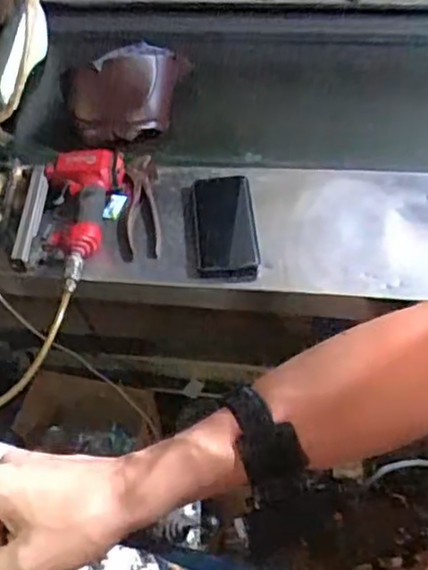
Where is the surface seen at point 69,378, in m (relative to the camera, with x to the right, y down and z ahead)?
(-0.269, 0.173, 1.216)

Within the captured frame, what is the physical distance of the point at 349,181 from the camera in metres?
0.875

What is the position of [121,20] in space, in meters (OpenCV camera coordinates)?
(-0.155, -0.440, 1.095)

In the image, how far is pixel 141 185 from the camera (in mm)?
911

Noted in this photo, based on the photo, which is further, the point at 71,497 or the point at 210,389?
the point at 210,389

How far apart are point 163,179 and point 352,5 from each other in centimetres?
41.6

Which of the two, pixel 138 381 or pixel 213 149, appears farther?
pixel 138 381

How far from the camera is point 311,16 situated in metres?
1.047

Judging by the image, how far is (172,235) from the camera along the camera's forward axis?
856mm

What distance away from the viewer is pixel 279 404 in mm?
426

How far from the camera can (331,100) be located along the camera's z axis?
3.391 ft

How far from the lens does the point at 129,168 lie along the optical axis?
92.4 centimetres

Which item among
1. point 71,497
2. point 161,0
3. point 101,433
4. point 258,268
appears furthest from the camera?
point 101,433

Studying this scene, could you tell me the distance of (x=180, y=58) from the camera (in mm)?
991

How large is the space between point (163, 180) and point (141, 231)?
9.1cm

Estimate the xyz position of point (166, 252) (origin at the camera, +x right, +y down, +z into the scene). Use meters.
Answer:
(-0.061, -0.042, 0.840)

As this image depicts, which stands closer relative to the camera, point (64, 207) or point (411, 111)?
point (64, 207)

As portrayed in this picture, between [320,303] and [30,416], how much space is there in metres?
0.686

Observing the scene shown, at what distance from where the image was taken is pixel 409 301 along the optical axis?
77.7cm

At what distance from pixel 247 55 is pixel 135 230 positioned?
1.185ft

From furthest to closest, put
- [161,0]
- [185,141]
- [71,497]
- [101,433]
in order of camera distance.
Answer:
[101,433] → [161,0] → [185,141] → [71,497]

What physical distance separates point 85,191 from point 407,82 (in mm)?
520

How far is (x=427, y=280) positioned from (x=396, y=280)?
3.6 cm
